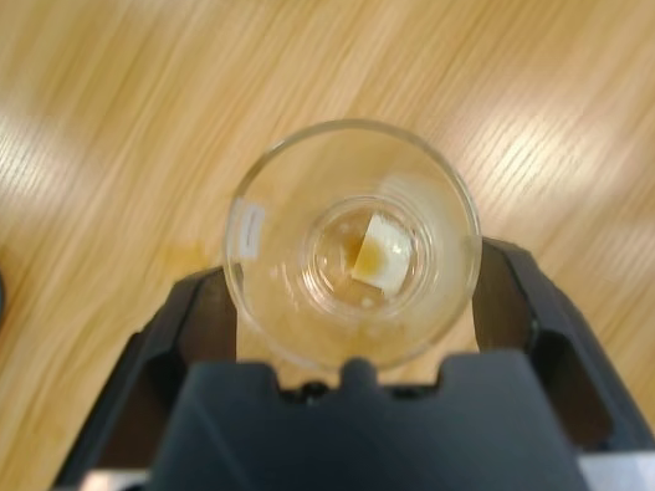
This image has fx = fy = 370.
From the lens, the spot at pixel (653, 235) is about 16.5 centimetres away.
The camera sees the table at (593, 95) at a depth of 17.2 centimetres.
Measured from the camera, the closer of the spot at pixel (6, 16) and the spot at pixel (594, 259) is the spot at pixel (594, 259).
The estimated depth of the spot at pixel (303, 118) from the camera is 19.5 centimetres.
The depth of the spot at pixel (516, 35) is 17.9 centimetres.
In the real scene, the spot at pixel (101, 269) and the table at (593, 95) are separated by 26.7 centimetres, point to point.
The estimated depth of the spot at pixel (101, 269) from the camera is 21.2 centimetres.
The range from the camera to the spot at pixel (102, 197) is 21.2 centimetres.
